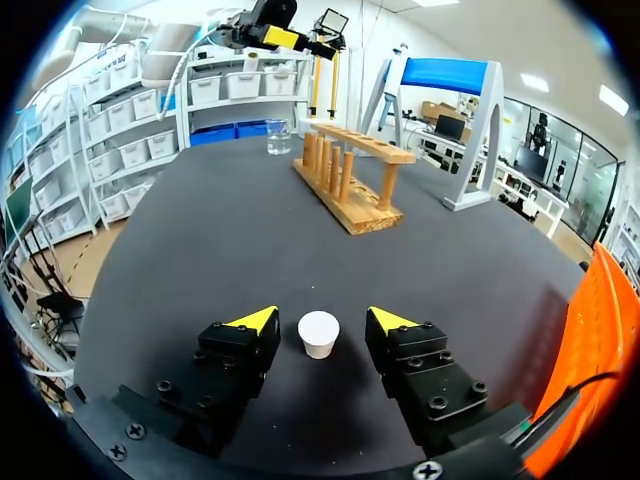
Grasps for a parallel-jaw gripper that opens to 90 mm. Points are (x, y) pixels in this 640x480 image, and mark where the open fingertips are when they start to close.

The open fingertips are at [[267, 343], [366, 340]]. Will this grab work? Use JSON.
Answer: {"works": true}

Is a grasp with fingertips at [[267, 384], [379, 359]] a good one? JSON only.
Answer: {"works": false, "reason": "slips"}

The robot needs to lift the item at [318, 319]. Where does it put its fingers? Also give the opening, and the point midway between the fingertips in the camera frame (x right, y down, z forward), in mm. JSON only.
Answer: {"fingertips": [[282, 340], [352, 344]], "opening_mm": 42, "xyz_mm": [-4, 64, 113]}

